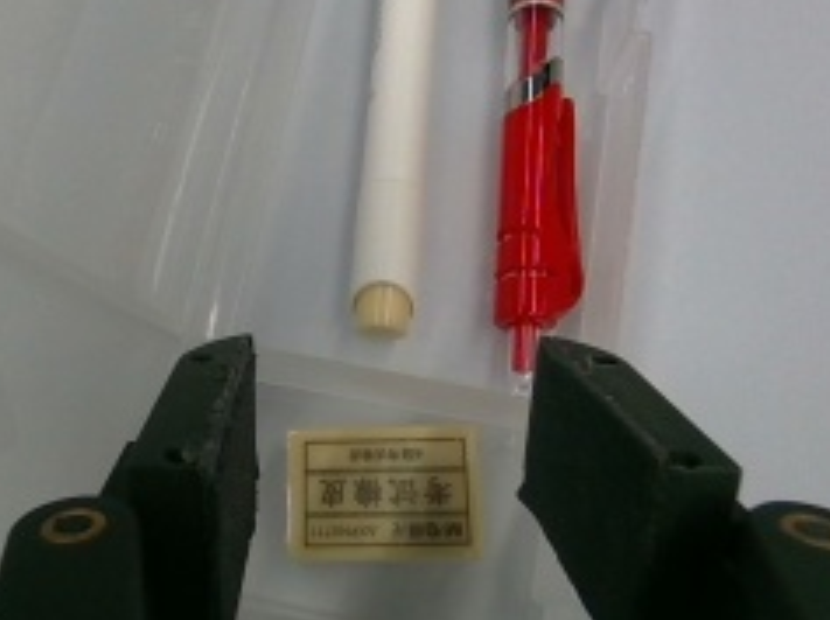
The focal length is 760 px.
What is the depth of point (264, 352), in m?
0.151
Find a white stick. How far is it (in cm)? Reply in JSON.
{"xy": [397, 120], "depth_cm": 14.8}
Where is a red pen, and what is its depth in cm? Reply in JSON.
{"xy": [537, 190], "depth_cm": 14.3}
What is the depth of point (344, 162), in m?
0.161
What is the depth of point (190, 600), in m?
0.075
